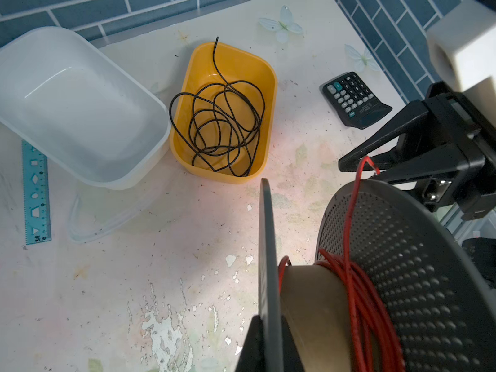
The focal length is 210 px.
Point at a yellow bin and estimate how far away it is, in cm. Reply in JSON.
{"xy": [241, 65], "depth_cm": 42.8}
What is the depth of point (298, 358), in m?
0.062
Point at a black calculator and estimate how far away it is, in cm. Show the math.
Pixel: (360, 109)
Endpoints: (339, 75), (373, 123)
Span in the image = sqrt((373 - 339)^2 + (123 - 75)^2) = 59 px
Actual span: about 14.6 cm
Distance = focal length * actual span / span in the image = 210 * 14.6 / 59 = 52.0 cm
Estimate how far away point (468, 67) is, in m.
0.109
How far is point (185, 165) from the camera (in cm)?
33.6
